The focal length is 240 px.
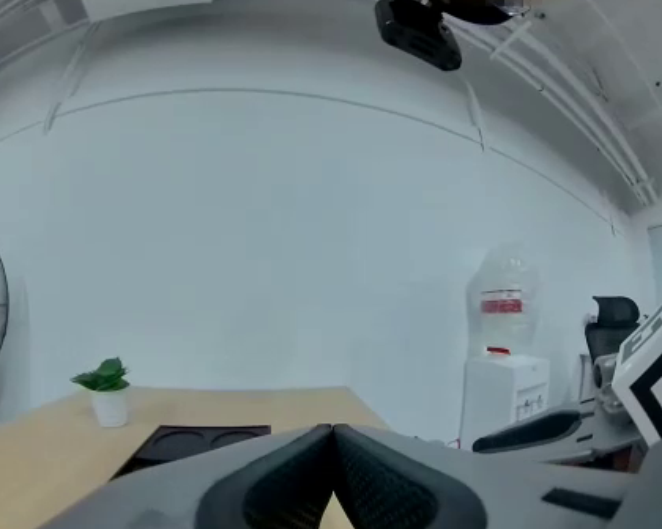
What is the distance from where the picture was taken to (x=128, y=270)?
28.73 inches

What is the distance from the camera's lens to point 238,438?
11.05 inches

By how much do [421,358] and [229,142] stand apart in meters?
1.232

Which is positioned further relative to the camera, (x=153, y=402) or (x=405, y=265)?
(x=405, y=265)

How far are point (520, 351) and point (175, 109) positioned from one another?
187.4cm

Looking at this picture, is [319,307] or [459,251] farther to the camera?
[459,251]

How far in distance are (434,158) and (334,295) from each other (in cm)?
91.8

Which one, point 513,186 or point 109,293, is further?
point 513,186

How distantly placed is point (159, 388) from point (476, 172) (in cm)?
185.9

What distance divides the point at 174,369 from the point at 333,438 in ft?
2.868

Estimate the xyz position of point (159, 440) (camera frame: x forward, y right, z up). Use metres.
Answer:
(0.240, -0.253, -0.246)

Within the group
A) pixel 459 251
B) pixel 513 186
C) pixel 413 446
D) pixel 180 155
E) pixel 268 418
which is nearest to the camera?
pixel 413 446

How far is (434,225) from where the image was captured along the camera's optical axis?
42.71 inches

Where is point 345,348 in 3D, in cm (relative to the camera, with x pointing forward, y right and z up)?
(85.9, 5.8, -31.9)

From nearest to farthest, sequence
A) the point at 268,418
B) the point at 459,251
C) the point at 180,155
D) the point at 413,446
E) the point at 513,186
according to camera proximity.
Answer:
the point at 413,446
the point at 268,418
the point at 180,155
the point at 459,251
the point at 513,186

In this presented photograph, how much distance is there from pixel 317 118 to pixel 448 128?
0.797 meters

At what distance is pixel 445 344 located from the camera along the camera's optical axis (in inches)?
38.12

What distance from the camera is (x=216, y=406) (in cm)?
56.0

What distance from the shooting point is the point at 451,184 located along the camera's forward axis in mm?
1178

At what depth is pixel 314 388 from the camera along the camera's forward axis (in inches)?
31.20

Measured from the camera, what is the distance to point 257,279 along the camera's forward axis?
0.840 meters

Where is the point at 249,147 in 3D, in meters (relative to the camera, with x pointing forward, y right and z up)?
(0.956, -0.336, 0.506)

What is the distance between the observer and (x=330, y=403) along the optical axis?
63.7cm
